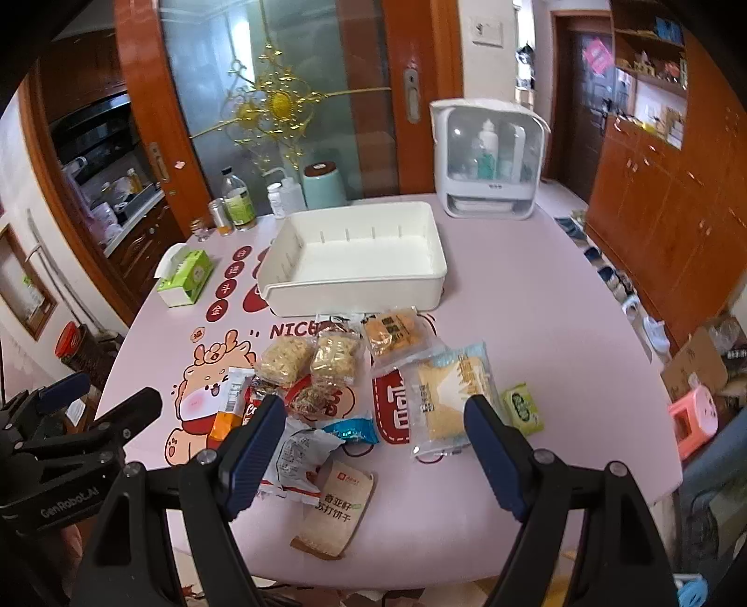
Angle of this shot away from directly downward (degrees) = 44
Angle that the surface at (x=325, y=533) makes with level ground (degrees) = 2
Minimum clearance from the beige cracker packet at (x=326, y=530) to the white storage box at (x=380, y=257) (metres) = 0.240
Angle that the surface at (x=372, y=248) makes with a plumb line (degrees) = 88
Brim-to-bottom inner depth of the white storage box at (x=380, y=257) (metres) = 0.083
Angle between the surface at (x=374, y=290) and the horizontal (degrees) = 85
